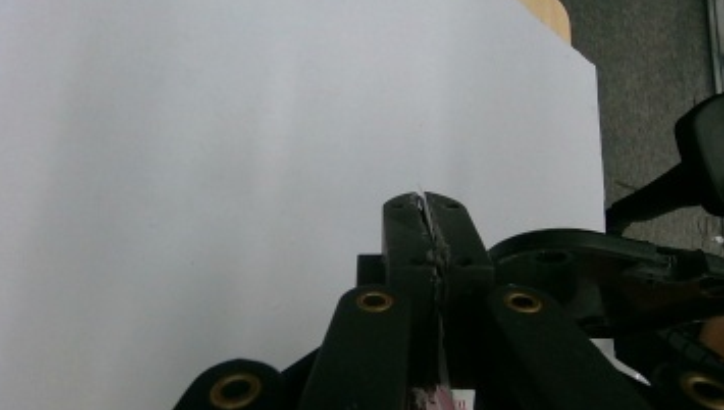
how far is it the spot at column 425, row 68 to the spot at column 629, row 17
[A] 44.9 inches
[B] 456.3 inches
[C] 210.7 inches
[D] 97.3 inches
[A]
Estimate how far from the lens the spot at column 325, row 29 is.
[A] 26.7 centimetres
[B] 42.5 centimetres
[A]
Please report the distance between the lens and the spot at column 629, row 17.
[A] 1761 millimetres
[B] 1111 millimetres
[B]
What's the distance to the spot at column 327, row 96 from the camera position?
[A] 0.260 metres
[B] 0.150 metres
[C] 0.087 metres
[A]
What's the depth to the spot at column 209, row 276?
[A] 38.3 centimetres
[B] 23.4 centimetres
[B]
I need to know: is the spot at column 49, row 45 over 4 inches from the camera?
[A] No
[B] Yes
[B]
